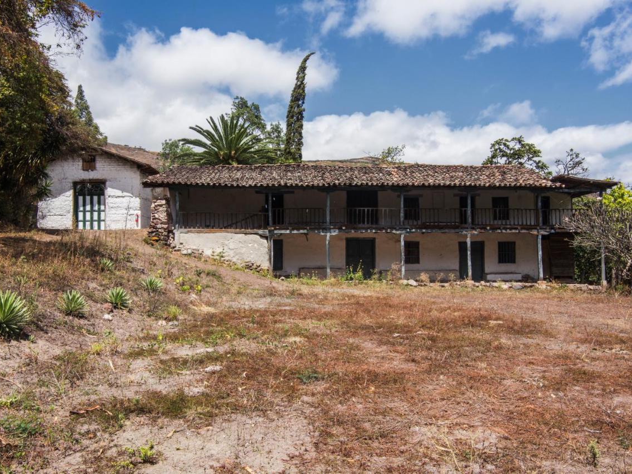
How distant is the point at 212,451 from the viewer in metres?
3.76

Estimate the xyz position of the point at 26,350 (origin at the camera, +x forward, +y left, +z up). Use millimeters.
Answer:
(5981, 3771, -1476)

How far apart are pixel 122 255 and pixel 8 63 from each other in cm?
601

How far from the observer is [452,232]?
2194 centimetres

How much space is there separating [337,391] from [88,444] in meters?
2.55

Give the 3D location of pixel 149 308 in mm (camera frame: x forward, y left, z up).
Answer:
(9802, 3534, -1517)

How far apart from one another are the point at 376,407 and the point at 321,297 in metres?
9.49

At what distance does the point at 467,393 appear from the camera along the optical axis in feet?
17.2

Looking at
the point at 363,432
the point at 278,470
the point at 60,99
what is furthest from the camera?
the point at 60,99

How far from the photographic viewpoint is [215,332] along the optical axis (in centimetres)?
818

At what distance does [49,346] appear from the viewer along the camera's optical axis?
6.39 m

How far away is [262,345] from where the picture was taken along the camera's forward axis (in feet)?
24.1

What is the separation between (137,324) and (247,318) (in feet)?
7.20

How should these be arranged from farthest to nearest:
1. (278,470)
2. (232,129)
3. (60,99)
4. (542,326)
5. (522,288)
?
(232,129)
(522,288)
(60,99)
(542,326)
(278,470)

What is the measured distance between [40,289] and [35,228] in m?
13.3

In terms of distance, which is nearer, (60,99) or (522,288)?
(60,99)

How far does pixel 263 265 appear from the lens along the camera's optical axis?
21487 millimetres

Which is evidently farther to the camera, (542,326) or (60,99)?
(60,99)

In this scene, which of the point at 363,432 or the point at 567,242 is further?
the point at 567,242

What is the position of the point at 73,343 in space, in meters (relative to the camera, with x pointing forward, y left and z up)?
(6.81, 3.58, -1.57)

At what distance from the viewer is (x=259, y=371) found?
5889 millimetres

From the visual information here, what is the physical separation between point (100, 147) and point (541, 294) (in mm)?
21143

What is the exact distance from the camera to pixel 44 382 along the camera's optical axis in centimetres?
503
